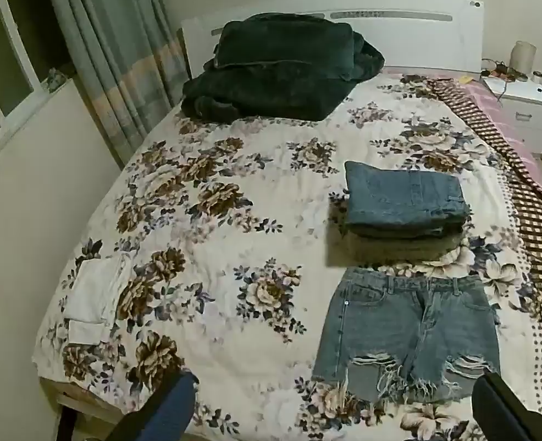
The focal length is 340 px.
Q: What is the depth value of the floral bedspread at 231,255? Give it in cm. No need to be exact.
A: 108 centimeters
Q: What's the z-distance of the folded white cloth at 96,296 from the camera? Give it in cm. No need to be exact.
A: 106 centimeters
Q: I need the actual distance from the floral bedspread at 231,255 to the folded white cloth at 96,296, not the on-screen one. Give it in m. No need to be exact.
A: 0.51 meters
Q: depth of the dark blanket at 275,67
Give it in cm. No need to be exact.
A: 158 centimeters
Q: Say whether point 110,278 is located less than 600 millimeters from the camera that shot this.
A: No
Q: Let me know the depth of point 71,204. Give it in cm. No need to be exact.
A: 158 centimeters
